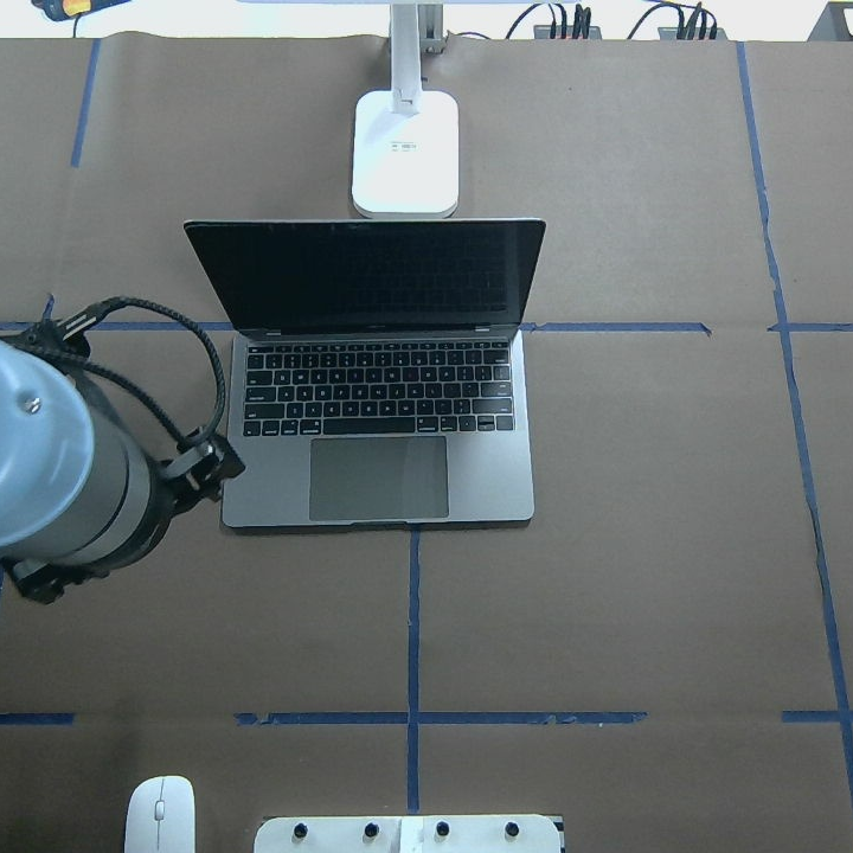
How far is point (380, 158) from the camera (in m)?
0.948
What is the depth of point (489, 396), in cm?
85.8
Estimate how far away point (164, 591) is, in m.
0.796
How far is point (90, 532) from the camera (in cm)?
37.1
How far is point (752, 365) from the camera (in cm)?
88.8
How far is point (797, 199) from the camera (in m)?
0.959
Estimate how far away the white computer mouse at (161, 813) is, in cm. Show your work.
Actual span ~ 5.9 cm
Edge pixels: (126, 813), (196, 813)
Span in the image = 196 - 126 = 70 px
Focal length ~ 830 px
Depth = focal length * actual span / span in the image = 830 * 5.9 / 70 = 70.0 cm
